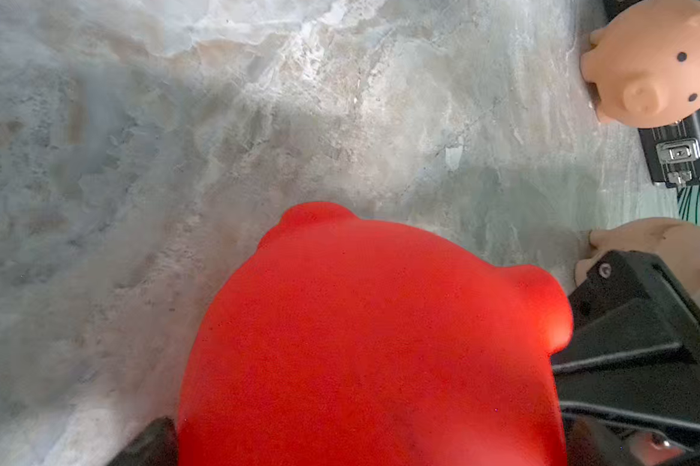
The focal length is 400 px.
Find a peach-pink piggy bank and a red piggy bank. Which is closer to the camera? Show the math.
Peach-pink piggy bank: at (652, 66), depth ≈ 34.7 cm
Red piggy bank: at (373, 427), depth ≈ 8.1 cm
Compare the depths: 8.1 < 34.7
Closer to the camera: red piggy bank
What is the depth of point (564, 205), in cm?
34.5
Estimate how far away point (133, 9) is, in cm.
13.5
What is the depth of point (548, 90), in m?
0.35
